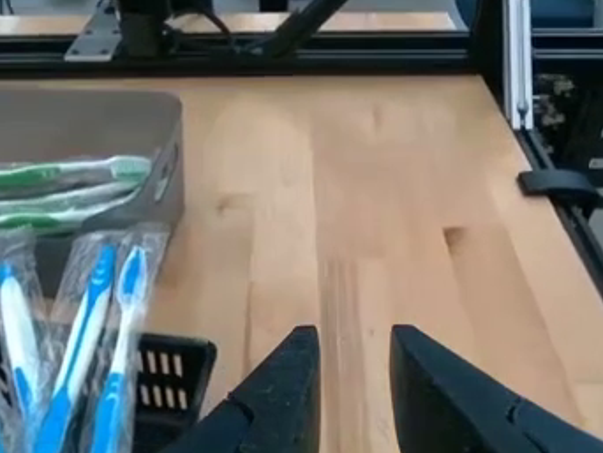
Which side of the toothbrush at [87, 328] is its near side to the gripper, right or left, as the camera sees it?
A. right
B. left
A
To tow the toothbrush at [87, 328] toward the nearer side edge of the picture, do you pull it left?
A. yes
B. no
A
